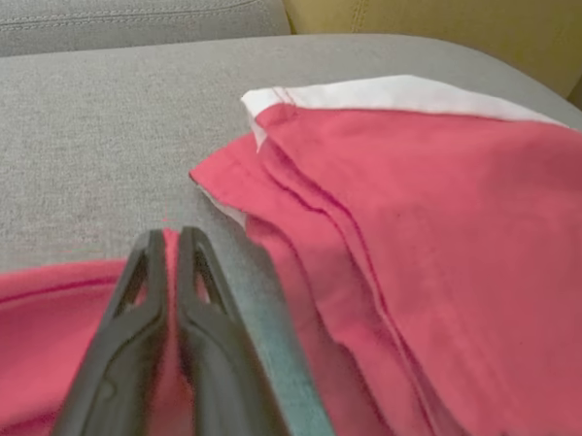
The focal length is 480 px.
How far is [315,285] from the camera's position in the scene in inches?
5.12

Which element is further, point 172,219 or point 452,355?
point 172,219

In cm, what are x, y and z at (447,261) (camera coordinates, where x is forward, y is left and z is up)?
(13.5, -3.8, -1.1)

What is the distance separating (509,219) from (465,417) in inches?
2.41

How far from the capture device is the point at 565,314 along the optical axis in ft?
0.468

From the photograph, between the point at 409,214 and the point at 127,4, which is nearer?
the point at 409,214

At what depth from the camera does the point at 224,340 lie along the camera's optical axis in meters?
0.074

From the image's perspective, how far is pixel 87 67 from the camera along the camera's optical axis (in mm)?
266

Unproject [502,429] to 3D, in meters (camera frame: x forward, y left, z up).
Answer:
(0.107, -0.040, -0.042)

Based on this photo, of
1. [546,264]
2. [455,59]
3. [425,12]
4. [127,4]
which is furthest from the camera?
[425,12]

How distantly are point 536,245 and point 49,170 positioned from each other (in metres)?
0.173

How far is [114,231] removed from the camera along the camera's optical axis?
0.171m

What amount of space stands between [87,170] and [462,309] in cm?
14.6

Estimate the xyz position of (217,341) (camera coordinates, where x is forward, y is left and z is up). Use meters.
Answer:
(0.074, 0.011, -0.019)

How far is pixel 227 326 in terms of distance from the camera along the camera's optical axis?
0.254 ft

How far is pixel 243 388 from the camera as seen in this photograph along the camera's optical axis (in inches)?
2.61

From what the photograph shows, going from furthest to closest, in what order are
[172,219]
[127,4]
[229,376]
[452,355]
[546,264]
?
[127,4]
[172,219]
[546,264]
[452,355]
[229,376]

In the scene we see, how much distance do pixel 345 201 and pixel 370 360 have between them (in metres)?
0.040

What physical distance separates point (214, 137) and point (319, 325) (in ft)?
0.388

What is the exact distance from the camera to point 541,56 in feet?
1.765

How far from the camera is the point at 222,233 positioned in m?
0.181

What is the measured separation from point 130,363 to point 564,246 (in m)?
0.132

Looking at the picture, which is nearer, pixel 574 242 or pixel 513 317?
pixel 513 317
